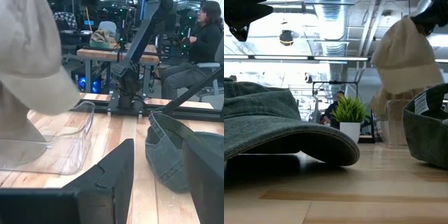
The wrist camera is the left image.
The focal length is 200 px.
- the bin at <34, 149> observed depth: 42.9 cm
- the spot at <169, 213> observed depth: 34.9 cm
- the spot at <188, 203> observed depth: 36.5 cm
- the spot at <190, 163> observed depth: 8.8 cm
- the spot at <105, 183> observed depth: 6.1 cm
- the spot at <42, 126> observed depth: 64.1 cm
